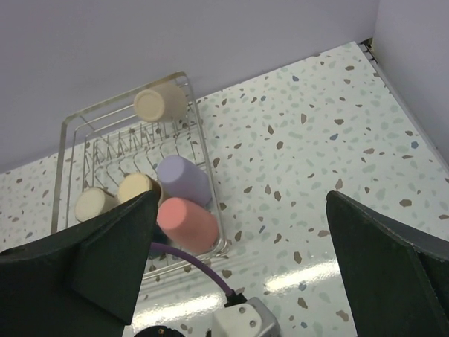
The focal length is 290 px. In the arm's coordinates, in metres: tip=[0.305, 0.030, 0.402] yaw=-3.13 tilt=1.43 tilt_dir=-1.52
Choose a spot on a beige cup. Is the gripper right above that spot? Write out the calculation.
Beige cup: pixel (162, 104)
Where the gripper would land: (307, 295)
Error right in the picture ~ -0.213 m
Error up in the picture ~ 0.309 m
Picture right, in the arm's axes = (cos(yaw), sin(yaw)) = (cos(-3.13), sin(-3.13)) = (-1.000, -0.012)
Picture up, in the arm's axes = (-sin(yaw), cos(yaw)) = (0.012, -1.000)
Move = error right * picture right + error up * picture up = -0.213 * (-1.000, -0.012) + 0.309 * (0.012, -1.000) = (0.217, -0.306) m
New position = tip + move = (0.305, 0.030) + (0.217, -0.306) = (0.522, -0.276) m
Length of the move = sqrt(0.217**2 + (-0.306)**2) = 0.375 m
Lined up (within 0.02 m)? 0.375 >= 0.02, so no
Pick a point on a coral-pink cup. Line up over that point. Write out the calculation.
Coral-pink cup: pixel (189, 225)
Where the gripper would land: (307, 295)
Error right in the picture ~ -0.159 m
Error up in the picture ~ 0.091 m
Picture right, in the arm's axes = (cos(yaw), sin(yaw)) = (cos(-3.13), sin(-3.13)) = (-1.000, -0.012)
Picture up, in the arm's axes = (-sin(yaw), cos(yaw)) = (0.012, -1.000)
Move = error right * picture right + error up * picture up = -0.159 * (-1.000, -0.012) + 0.091 * (0.012, -1.000) = (0.160, -0.089) m
New position = tip + move = (0.305, 0.030) + (0.160, -0.089) = (0.465, -0.059) m
Length of the move = sqrt(0.160**2 + (-0.089)**2) = 0.183 m
Lined up already (within 0.02 m)? 0.183 >= 0.02, so no
